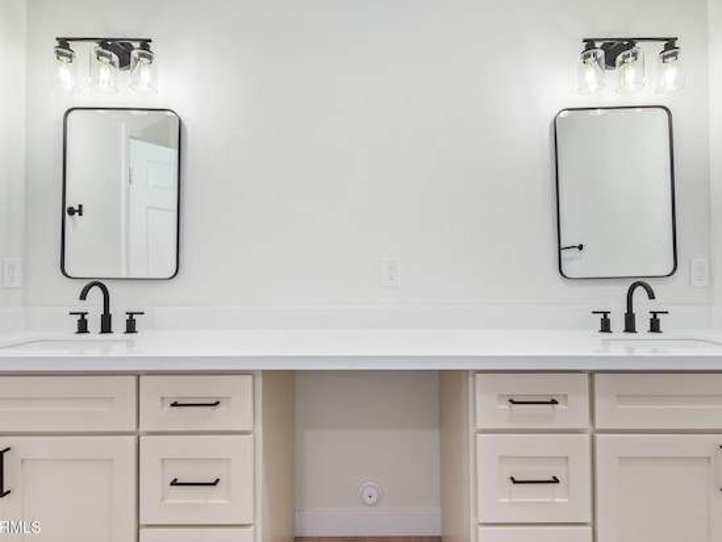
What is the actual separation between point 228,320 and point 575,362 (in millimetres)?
1302

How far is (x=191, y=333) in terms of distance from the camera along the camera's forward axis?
179 centimetres

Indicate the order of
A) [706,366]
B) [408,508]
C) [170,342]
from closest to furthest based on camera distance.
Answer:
[706,366], [170,342], [408,508]

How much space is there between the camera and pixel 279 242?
188 centimetres

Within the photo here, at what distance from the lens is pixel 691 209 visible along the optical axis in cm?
184

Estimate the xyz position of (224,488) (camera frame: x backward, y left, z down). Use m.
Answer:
(-1.22, 0.37, 0.59)

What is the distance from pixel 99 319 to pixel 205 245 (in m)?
0.53

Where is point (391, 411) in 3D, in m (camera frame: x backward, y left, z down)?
(-1.85, -0.13, 0.58)

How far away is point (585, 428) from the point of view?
3.92 feet

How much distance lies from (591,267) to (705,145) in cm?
71

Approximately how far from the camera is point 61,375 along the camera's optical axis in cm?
122

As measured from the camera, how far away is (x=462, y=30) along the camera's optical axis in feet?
6.17

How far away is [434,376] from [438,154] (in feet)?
3.03

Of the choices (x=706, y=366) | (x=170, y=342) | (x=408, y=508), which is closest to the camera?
(x=706, y=366)

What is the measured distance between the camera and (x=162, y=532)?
1207 mm

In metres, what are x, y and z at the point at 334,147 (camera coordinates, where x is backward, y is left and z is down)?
(-1.88, 0.11, -0.51)

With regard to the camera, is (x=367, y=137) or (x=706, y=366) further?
(x=367, y=137)

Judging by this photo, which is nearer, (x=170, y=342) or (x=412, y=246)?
(x=170, y=342)

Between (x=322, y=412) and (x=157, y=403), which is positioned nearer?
(x=157, y=403)

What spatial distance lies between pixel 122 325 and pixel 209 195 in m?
0.65

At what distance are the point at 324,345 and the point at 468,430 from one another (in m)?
0.49

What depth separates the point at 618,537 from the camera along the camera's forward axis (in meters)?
1.18

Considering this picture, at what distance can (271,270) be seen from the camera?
1874mm
